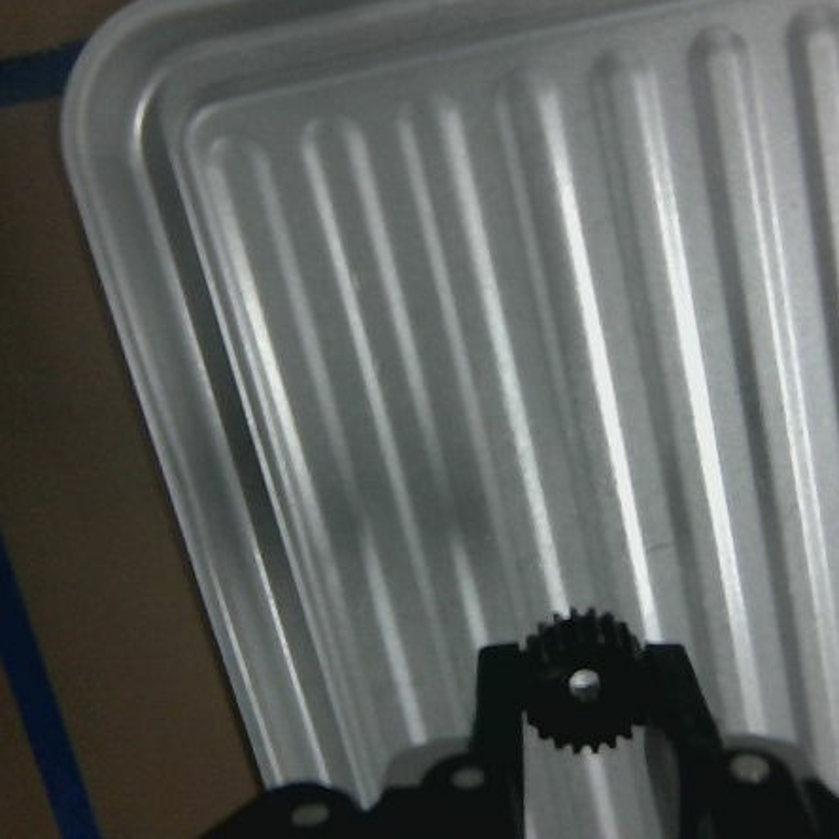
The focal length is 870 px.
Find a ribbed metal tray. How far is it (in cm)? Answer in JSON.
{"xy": [548, 271], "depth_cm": 18.6}
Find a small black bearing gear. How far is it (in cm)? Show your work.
Location: (582, 658)
Edge pixels: (578, 613), (587, 745)
Apparent size = sqrt((587 - 578)**2 + (745 - 613)**2) = 132 px
Actual size ~ 2.2 cm
Depth = focal length * actual size / apparent size = 870 * 2.2 / 132 = 14.5 cm
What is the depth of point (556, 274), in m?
0.187
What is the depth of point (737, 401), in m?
0.193
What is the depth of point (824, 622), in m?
0.205
